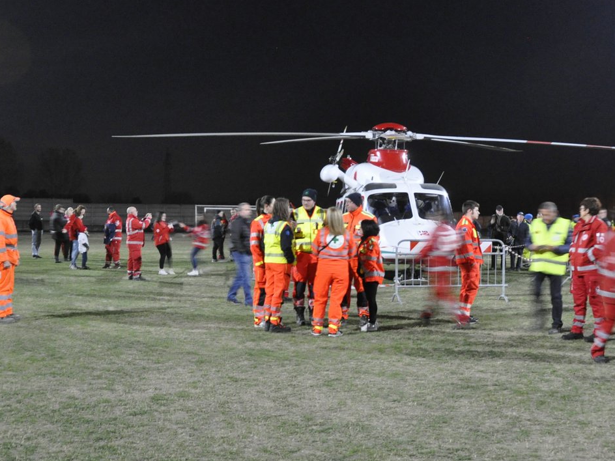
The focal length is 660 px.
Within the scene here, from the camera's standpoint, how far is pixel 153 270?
21263 millimetres

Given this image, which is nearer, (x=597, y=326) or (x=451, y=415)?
(x=451, y=415)

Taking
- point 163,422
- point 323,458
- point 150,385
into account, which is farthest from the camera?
point 150,385

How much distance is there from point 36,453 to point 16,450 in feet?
0.63

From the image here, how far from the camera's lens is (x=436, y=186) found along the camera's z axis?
1622 centimetres

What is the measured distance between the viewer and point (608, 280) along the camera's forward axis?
23.9 ft

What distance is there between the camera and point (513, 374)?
7112mm

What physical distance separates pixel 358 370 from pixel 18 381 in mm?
3600

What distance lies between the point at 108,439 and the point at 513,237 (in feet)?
62.1

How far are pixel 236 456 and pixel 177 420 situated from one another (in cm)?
106

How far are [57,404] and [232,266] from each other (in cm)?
1419

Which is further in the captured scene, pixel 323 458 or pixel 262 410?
pixel 262 410

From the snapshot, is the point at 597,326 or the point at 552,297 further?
the point at 552,297

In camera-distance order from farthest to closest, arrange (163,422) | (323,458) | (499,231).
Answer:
(499,231) → (163,422) → (323,458)

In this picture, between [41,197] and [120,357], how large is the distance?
249 ft

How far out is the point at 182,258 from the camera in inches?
1091

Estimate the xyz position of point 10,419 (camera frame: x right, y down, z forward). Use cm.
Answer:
(-249, 159, 560)

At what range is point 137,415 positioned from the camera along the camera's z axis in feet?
18.7

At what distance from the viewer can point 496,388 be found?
6.50m

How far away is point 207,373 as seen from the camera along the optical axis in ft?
23.8

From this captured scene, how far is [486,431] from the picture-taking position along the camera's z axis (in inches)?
204

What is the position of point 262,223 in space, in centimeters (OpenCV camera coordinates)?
(-70, -10, 1028)

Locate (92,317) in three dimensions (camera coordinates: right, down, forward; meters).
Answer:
(-3.65, 1.49, 11.32)
